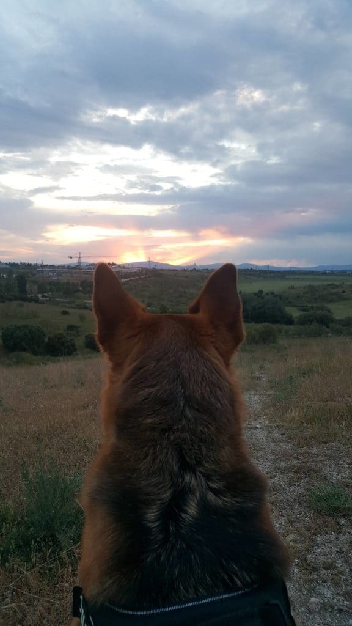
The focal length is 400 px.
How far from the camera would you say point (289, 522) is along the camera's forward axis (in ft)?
14.0

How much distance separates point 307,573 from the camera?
3504 millimetres

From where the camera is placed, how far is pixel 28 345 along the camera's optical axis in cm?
3622

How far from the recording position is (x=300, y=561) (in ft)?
12.0

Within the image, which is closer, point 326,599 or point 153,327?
point 153,327

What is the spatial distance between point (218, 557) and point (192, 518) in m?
0.16

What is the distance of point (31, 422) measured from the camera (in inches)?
298

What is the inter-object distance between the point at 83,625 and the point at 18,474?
4.15 m

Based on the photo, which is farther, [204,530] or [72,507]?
[72,507]

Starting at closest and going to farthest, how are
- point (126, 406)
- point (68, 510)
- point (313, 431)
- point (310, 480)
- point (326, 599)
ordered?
1. point (126, 406)
2. point (326, 599)
3. point (68, 510)
4. point (310, 480)
5. point (313, 431)

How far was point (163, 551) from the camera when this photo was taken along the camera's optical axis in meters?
1.47

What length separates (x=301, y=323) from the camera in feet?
115

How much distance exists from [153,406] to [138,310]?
0.68m

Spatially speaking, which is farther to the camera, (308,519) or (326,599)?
(308,519)

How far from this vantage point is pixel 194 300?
8.15ft

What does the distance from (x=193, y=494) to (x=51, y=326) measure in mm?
44286

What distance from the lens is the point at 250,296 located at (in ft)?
135

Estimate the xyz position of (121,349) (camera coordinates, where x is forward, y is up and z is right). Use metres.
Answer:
(2.15, -0.19, -0.29)

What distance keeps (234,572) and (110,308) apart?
1.32 m

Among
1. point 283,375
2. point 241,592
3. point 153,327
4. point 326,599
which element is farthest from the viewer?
point 283,375

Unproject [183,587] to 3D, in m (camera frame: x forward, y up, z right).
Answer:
(1.41, -0.96, 0.02)

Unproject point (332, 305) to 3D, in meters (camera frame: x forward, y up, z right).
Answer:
(44.84, 0.85, 17.48)

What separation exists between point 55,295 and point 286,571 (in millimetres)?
58656
